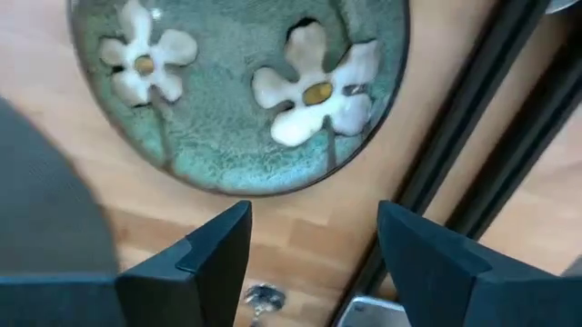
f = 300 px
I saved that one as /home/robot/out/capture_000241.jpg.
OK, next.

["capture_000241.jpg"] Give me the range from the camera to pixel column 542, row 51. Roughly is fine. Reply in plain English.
The depth is 19 cm.
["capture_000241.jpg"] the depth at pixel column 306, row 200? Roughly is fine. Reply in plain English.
26 cm from the camera.
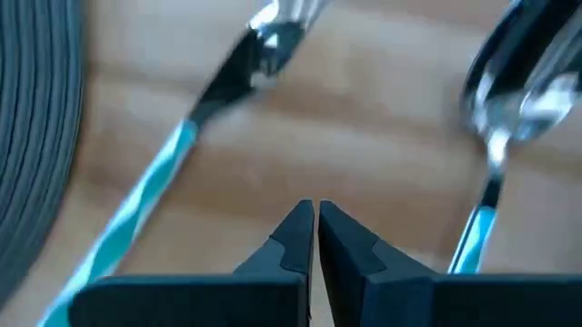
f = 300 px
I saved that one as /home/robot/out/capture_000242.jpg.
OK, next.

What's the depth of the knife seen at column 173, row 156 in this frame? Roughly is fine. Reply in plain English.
Close to 11 cm.
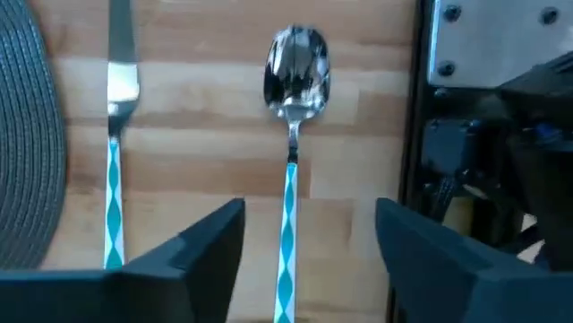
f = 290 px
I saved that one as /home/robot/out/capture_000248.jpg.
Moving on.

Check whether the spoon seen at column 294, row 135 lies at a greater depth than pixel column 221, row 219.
Yes
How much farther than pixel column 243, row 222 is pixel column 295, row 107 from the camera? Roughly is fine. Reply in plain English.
8 cm.
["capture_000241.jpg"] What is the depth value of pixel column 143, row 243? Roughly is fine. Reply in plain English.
Approximately 29 cm.
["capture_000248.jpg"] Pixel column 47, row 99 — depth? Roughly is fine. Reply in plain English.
It's roughly 19 cm from the lens.
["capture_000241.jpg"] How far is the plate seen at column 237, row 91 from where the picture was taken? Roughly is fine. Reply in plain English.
22 cm or so.
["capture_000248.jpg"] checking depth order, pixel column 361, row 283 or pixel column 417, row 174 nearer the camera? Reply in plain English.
Pretty sure it's pixel column 417, row 174.
